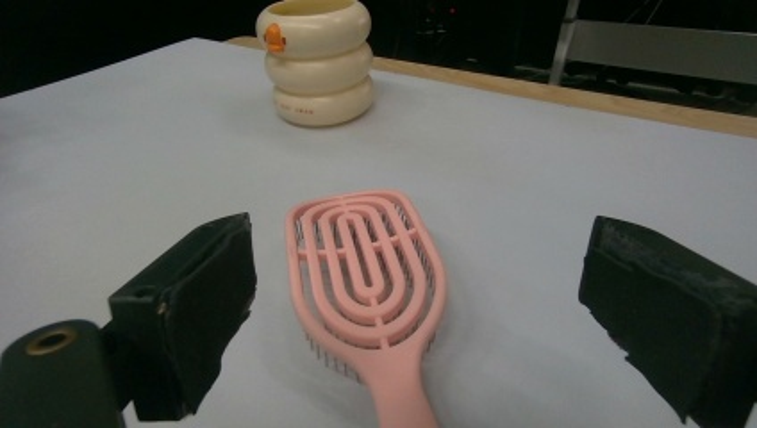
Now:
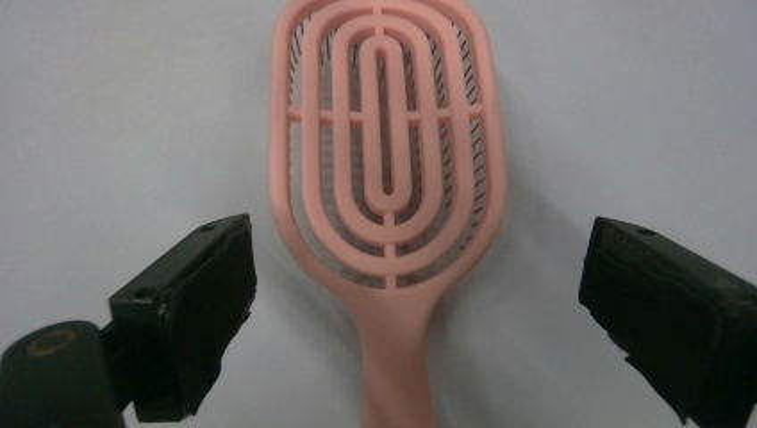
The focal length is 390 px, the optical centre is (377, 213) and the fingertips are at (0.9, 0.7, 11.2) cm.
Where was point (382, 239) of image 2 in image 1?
[372, 314]
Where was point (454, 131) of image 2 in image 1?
[403, 246]
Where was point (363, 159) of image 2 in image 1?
[349, 271]
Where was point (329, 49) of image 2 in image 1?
[318, 225]
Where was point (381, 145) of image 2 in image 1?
[359, 264]
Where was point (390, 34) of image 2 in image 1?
[354, 212]
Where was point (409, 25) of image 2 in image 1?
[365, 206]
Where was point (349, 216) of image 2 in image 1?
[346, 304]
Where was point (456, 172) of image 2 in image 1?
[410, 267]
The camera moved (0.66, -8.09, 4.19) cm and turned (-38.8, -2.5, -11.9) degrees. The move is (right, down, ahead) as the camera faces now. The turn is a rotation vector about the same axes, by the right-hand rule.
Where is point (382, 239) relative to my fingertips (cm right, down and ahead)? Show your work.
Same point in image 1: (372, 314)
Lens distortion: small
With the camera's turn undone = (372, 314) rotated by (38.8, 2.5, 11.9) degrees = (397, 38)
Disparity in y = 38 − 239 = -201 px
Pixels from centre = 38 − 213 = -175 px
Depth = (focal length × move down − pixels from centre × move ahead) ÷ disparity = (390 × (-8.09) − (-175) × 4.19) ÷ (-201) = (-3155.1 − (-733.25)) ÷ (-201) = -2421.85 ÷ (-201) = 12.0 cm
Right of the camera = (x − centre x) × depth ÷ focal length = (382 − 377) × 12.0 ÷ 390 = 0.2 cm
Down from the camera = (y − centre y) × depth ÷ focal length = (239 − 213) × 12.0 ÷ 390 = 0.8 cm
From the fingertips = (right, down, depth) − fingertips = (0.2, 0.8, 12.0) − (0.9, 0.7, 11.2) = (-0.7, 0.1, 0.8) cm
Between the fingers? maybe
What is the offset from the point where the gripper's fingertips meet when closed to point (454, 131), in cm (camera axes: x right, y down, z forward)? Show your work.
Same point in image 1: (403, 246)
Lens distortion: small
With the camera's turn undone = (403, 246) rotated by (38.8, 2.5, 11.9) degrees = (451, -39)
Disparity in y = -39 − 131 = -170 px
Pixels from centre = -39 − 213 = -252 px
Depth = (focal length × move down − pixels from centre × move ahead) ÷ disparity = (390 × (-8.09) − (-252) × 4.19) ÷ (-170) = (-3155.1 − (-1055.88)) ÷ (-170) = -2099.22 ÷ (-170) = 12.3 cm
Right of the camera = (x − centre x) × depth ÷ focal length = (454 − 377) × 12.3 ÷ 390 = 2.4 cm
Down from the camera = (y − centre y) × depth ÷ focal length = (131 − 213) × 12.3 ÷ 390 = -2.6 cm
From the fingertips = (right, down, depth) − fingertips = (2.4, -2.6, 12.3) − (0.9, 0.7, 11.2) = (1.5, -3.3, 1.1) cm
Between the fingers? no
